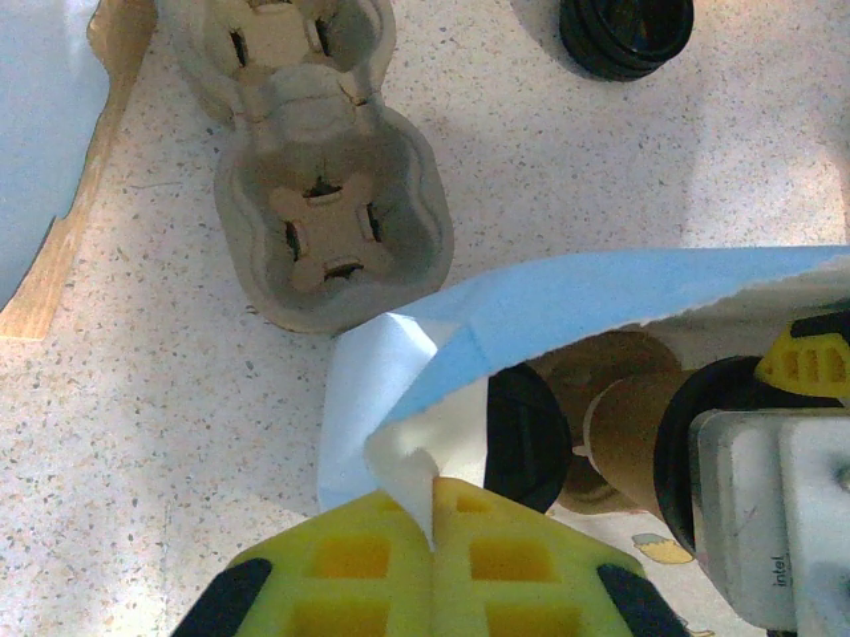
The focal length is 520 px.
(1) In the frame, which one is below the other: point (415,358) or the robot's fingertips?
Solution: The robot's fingertips
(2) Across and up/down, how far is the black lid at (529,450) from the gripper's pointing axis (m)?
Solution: Right by 0.043m and down by 0.083m
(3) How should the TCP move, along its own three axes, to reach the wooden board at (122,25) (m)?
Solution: Left by 0.161m, up by 0.087m and forward by 0.231m
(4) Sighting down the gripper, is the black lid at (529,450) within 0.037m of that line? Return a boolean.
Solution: False
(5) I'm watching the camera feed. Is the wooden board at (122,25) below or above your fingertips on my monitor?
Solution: Above
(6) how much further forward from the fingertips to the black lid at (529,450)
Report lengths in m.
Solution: 0.110m
